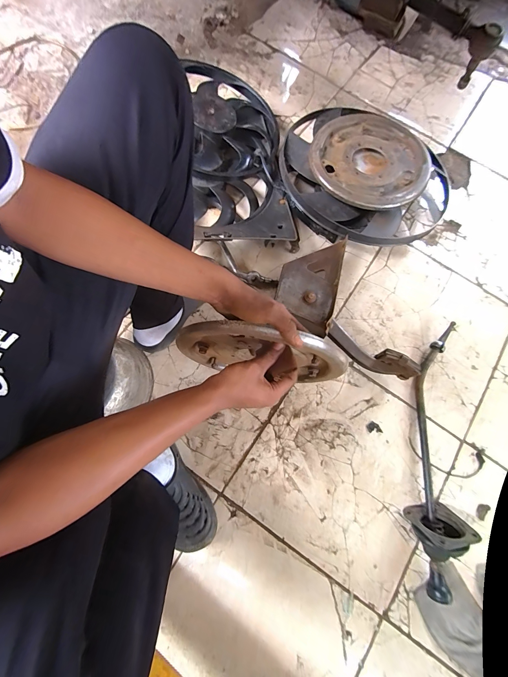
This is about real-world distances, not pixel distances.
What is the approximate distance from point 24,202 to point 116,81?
16.9cm

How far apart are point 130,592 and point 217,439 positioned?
0.317m

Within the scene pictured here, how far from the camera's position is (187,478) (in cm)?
54.9

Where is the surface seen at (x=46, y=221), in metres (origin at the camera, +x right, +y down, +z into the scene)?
(-0.215, -0.122, 0.294)

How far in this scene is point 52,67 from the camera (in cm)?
81.8

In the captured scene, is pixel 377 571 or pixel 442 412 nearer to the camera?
pixel 377 571

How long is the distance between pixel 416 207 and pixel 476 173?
0.225 meters

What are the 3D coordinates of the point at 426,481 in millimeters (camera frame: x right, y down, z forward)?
(370, 308, 608)

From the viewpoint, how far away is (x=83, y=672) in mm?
236

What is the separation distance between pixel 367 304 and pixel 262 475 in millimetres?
480

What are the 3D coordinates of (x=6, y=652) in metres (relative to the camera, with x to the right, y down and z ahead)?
(-0.204, 0.260, 0.234)

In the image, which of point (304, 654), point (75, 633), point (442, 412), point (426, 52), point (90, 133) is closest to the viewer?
point (75, 633)

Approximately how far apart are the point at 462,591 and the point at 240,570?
434 millimetres

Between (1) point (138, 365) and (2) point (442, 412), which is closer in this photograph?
(1) point (138, 365)

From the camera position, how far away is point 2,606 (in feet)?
0.849

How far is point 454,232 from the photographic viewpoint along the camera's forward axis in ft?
2.551

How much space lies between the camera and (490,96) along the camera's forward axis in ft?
2.903

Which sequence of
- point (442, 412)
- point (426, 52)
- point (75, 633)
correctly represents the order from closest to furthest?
point (75, 633) → point (442, 412) → point (426, 52)

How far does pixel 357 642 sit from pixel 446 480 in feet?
1.160

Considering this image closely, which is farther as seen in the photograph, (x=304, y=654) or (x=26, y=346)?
(x=304, y=654)

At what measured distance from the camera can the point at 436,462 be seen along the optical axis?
2.030 feet

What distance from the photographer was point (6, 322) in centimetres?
28.1

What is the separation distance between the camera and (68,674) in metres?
0.231
